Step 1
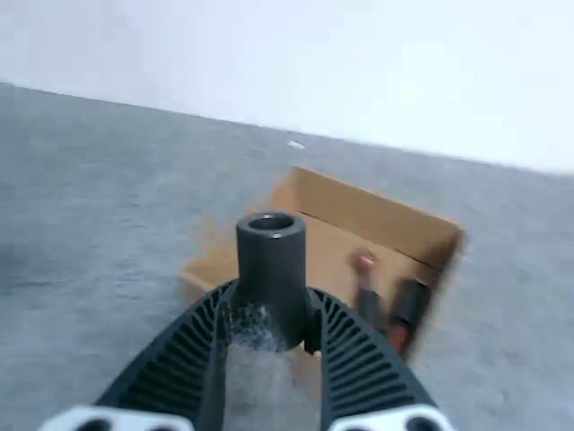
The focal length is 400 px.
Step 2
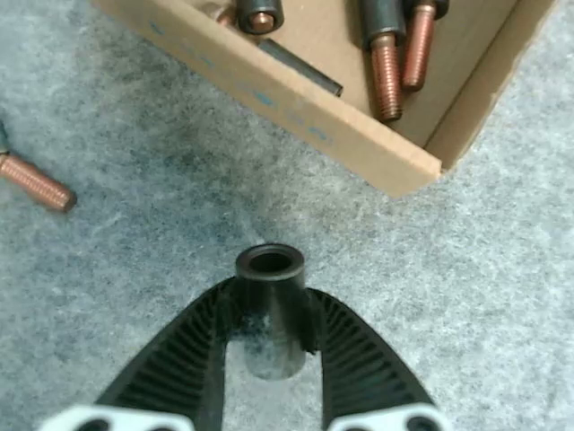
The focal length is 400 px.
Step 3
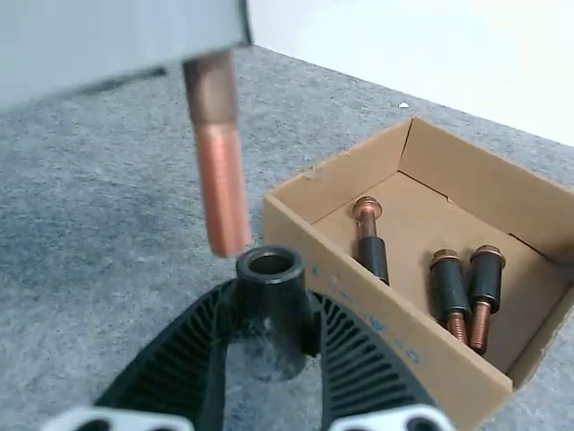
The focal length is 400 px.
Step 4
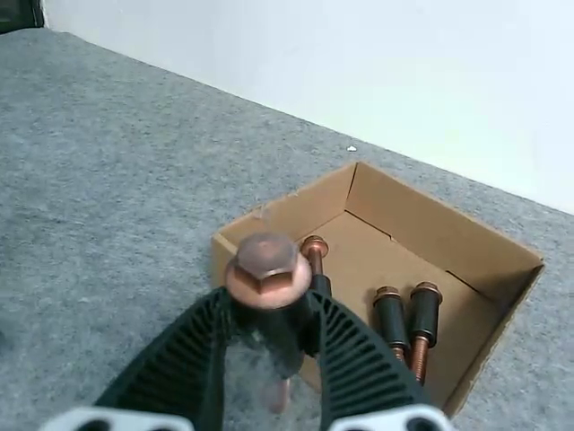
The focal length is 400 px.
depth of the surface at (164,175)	37cm
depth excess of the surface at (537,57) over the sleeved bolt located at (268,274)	26cm
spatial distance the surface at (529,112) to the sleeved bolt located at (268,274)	38cm
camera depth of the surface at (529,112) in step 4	38cm
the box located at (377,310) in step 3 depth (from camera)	20cm
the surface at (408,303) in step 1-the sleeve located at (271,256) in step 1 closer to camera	the sleeve located at (271,256) in step 1
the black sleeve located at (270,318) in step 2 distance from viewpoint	11cm
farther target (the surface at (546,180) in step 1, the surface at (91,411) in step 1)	the surface at (546,180) in step 1
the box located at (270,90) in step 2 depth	13cm
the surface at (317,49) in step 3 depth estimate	49cm
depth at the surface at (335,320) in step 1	11cm
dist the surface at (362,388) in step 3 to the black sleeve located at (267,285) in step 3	3cm
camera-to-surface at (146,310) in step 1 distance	32cm
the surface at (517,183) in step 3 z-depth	27cm
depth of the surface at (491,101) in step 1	42cm
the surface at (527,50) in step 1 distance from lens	38cm
